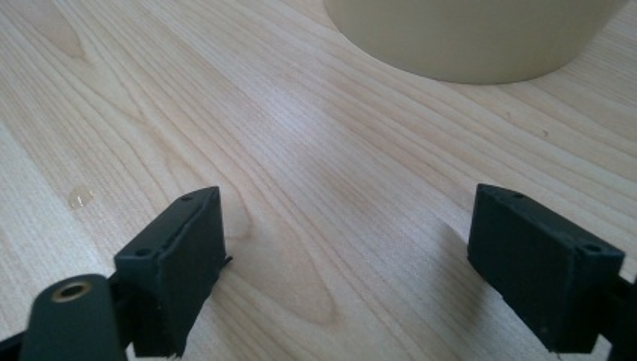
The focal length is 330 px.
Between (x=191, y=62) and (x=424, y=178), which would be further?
(x=191, y=62)

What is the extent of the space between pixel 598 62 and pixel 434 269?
0.126 m

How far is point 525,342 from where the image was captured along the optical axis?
0.090 metres

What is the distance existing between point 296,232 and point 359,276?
0.024 metres

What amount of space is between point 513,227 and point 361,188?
0.051 metres

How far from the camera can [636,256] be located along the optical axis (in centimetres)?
10.1

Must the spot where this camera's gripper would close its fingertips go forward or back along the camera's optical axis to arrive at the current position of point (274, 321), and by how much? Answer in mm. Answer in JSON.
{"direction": "back", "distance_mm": 19}

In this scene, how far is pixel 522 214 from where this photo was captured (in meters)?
0.070

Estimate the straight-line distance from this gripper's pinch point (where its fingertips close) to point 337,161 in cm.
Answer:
1.5

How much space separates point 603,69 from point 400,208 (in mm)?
116

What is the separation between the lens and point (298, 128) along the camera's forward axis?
0.127 meters

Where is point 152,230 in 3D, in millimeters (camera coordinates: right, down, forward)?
(-33, 10, 64)

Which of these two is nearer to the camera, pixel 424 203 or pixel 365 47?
pixel 424 203

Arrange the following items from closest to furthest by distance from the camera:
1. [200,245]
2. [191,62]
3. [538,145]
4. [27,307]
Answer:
1. [200,245]
2. [27,307]
3. [538,145]
4. [191,62]

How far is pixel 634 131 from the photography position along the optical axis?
125 mm

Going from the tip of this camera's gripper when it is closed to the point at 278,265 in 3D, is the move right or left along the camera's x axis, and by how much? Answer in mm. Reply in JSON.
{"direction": "left", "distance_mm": 21}

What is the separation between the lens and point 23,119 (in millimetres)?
130

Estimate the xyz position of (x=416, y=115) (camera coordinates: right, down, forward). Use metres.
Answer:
(0.039, -0.026, 0.130)

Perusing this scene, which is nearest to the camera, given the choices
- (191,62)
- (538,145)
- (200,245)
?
(200,245)

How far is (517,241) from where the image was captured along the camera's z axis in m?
0.071

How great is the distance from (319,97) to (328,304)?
8.1cm

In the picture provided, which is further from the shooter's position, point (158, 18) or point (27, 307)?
point (158, 18)

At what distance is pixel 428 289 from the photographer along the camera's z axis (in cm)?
9.7

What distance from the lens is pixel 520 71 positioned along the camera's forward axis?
133 mm

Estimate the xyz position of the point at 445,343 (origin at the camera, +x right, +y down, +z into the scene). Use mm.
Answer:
(35, 45, 90)

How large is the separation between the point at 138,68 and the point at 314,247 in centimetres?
11.3

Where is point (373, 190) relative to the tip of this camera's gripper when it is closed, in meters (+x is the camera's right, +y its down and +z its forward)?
(0.010, -0.003, 0.001)
